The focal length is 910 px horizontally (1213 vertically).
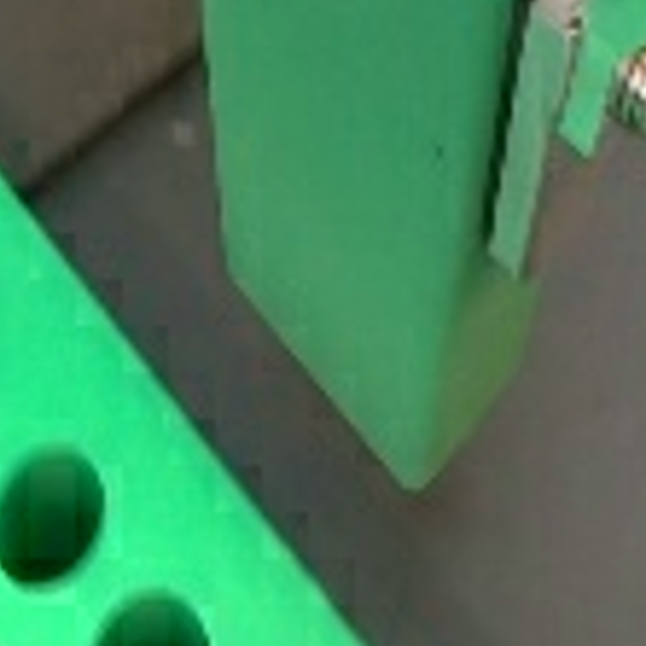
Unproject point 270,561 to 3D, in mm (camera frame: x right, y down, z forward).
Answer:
(-10, 33, 173)

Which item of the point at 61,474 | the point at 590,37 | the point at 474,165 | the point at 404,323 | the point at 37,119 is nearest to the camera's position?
the point at 590,37

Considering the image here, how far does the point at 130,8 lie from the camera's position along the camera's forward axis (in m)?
0.276

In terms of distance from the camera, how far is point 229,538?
0.576 feet

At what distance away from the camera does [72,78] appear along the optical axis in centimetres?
26.9

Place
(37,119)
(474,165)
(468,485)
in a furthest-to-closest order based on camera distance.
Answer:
(37,119), (468,485), (474,165)

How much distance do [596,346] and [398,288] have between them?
0.115 m

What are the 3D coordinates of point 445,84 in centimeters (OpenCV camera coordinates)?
(1.6, -2.4, 11.8)

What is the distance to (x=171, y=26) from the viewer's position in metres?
0.283

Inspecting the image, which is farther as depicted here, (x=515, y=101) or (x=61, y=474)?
(x=61, y=474)

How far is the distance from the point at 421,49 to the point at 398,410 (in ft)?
0.217

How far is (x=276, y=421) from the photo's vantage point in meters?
0.242

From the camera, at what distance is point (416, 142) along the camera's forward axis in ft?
0.424

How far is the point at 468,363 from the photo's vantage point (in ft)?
0.539

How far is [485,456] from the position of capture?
0.774 feet

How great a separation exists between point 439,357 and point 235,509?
1.92 inches

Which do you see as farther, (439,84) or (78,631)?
(78,631)

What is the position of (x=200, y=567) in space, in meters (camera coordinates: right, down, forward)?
(-0.023, 0.034, 0.173)

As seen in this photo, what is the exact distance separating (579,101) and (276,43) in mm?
55

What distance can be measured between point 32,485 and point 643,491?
147 millimetres

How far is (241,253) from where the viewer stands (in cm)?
19.2

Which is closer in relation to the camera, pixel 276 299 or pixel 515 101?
pixel 515 101

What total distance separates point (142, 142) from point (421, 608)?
0.137 m
